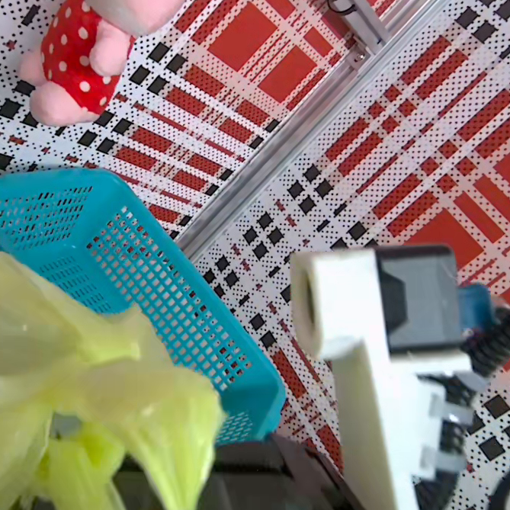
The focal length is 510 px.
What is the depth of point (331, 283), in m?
0.15
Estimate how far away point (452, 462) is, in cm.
15.9
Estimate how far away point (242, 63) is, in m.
0.65
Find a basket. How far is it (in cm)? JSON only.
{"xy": [69, 219], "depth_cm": 66.1}
